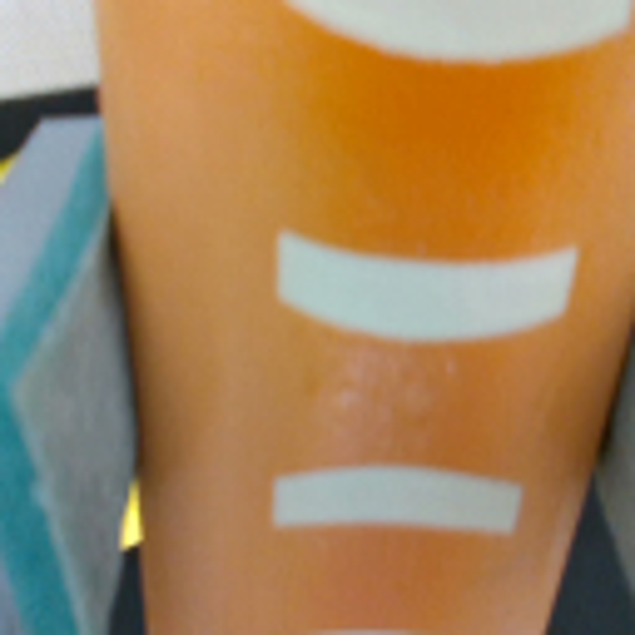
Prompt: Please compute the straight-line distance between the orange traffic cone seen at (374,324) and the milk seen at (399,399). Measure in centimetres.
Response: It's about 0.7 cm.

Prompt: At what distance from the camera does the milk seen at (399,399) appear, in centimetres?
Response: It's about 5.4 cm away.

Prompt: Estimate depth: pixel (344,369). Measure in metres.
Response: Estimated at 0.053 m.

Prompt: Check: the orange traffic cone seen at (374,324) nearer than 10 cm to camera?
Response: yes

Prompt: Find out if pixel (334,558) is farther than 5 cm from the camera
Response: yes

